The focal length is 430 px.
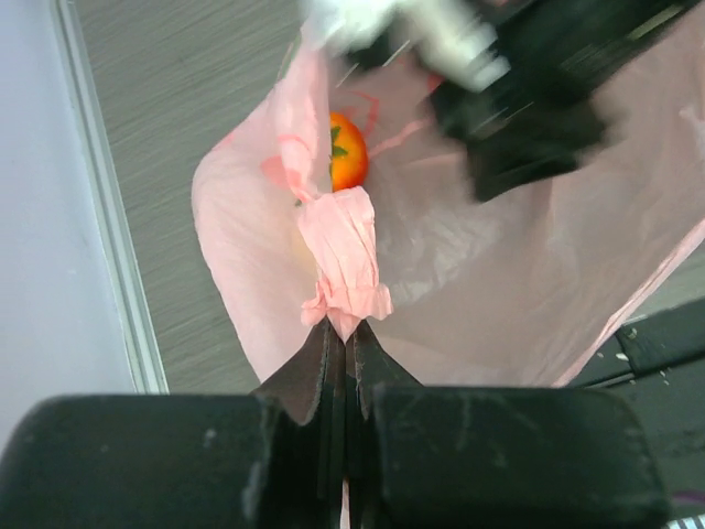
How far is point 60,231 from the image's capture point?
0.466m

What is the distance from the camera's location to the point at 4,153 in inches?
17.20

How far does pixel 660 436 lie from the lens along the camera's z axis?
1.064ft

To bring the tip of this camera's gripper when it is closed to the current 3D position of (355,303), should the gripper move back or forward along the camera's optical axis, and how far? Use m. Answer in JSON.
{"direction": "back", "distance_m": 0.025}

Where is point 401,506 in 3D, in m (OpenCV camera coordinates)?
(0.003, 0.016, 0.029)

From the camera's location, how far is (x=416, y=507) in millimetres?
29

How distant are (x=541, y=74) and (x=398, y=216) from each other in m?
0.221

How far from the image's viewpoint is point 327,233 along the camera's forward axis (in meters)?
0.130

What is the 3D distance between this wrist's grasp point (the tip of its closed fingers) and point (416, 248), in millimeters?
247

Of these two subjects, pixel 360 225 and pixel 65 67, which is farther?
pixel 65 67

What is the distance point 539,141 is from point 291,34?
341mm

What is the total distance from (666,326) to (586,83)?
254mm

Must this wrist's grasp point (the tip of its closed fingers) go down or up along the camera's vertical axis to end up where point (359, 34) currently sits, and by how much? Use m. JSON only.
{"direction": "up", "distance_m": 0.105}

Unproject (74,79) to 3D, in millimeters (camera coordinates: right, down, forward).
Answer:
(-347, -232, 531)

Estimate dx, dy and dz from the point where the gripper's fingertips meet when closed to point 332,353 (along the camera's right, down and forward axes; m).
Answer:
(-0.002, 0.002, -0.046)

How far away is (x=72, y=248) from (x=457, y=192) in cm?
41.7

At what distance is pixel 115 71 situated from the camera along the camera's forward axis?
0.500m

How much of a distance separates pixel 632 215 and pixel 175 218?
429 mm

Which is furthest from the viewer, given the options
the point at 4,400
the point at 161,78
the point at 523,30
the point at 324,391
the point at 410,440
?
the point at 161,78

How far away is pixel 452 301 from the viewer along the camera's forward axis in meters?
0.372

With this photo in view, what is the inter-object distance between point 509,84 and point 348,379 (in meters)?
0.157

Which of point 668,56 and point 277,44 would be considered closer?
point 668,56

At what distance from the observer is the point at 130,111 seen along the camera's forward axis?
48.6 cm

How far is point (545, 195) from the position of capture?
36.8 cm

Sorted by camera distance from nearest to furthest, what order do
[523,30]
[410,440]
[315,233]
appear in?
[410,440] → [315,233] → [523,30]

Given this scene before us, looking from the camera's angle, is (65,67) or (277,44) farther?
(65,67)

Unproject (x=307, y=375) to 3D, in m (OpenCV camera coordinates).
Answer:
(-0.009, 0.022, 0.089)
